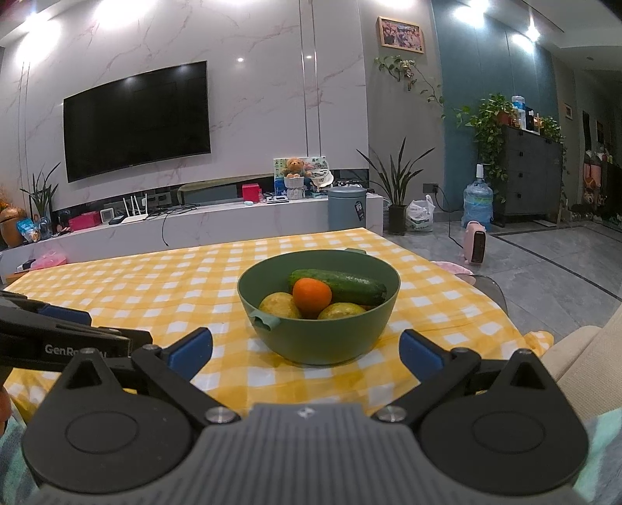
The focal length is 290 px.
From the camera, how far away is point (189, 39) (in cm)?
155.2

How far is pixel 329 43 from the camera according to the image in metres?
1.785

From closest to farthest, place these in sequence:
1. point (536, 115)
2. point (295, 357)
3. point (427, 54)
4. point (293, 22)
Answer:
point (295, 357) < point (293, 22) < point (427, 54) < point (536, 115)

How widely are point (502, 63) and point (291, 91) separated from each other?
7.729 ft

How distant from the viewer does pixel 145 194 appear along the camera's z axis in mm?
1922

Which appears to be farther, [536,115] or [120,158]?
[536,115]

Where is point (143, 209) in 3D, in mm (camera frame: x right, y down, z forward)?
(-1229, -392, 1919)

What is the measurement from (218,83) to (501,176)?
252.9 centimetres

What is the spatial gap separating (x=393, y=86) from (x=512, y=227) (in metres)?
1.735

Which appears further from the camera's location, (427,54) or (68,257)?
(427,54)

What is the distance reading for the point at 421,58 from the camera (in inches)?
77.05

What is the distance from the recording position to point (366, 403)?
0.275 meters

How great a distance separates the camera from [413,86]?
2.031 metres

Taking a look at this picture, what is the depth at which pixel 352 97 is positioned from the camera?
6.549 feet

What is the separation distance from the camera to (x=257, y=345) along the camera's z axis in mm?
350

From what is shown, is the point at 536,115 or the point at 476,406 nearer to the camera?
the point at 476,406

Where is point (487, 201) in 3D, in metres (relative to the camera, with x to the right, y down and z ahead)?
(1.527, -0.515, 2.091)

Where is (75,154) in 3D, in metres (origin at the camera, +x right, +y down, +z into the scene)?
(-1.790, -0.829, 1.595)

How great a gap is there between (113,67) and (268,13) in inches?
49.87

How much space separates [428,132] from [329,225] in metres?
1.293

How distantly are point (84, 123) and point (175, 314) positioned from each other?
7.084ft

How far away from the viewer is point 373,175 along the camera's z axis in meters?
2.248

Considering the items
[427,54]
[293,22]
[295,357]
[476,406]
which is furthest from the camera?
[427,54]
